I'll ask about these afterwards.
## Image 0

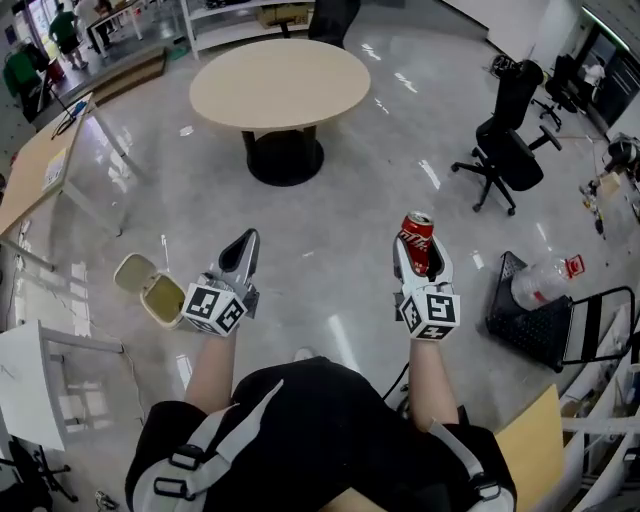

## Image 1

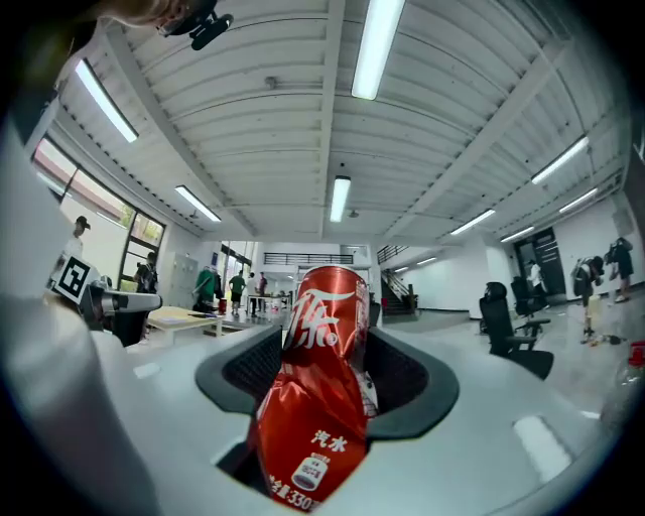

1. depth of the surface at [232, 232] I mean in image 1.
396 centimetres
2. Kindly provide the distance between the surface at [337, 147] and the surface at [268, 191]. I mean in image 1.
145 centimetres
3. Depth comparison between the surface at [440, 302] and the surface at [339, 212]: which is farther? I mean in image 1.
the surface at [440, 302]
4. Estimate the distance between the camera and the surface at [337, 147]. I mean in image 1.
168 centimetres
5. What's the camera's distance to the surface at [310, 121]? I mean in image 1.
133 centimetres
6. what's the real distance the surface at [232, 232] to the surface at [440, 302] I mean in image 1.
748 centimetres
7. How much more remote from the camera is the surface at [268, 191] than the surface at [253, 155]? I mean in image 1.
77 centimetres
